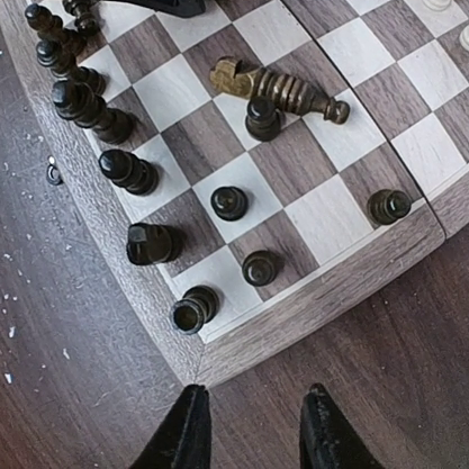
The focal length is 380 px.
Where is the board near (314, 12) left-right relative to the gripper fingers, and how far? Tell me briefly.
About 1.2 inches to the right, I think.
Where is the dark pawn near (389, 205) left-right relative to the gripper fingers, and how far? Tell me briefly.
About 2.1 inches to the right, I think.
Tool tip moves 2 inches along its heading. Still short of the dark pawn near (389, 205) afterwards? Yes or no?
Yes
In the wrist image, what vertical offset does the dark pawn near (389, 205) have from the end effector's pointing axis? Tell me briefly.
Approximately 1.1 inches up.
find the forward offset of the board from the fingertips along the tool axis
Tell me briefly.
Still 5.4 inches.
What vertical correction in the tool frame aligns the tool tip with the board? Answer in a sentence.
You need 4.0 inches up.
